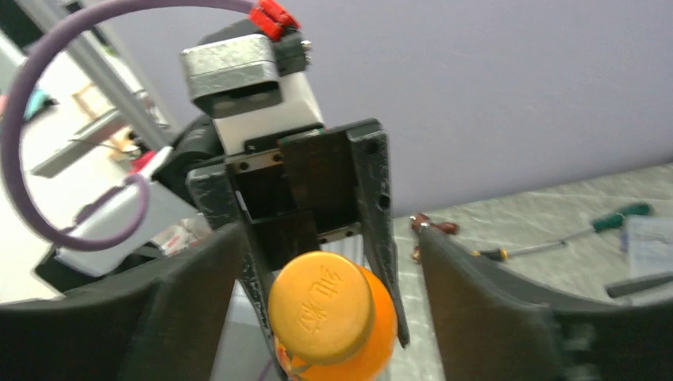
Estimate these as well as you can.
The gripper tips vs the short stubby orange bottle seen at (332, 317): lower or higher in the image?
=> higher
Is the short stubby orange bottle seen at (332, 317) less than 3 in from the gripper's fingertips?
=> yes
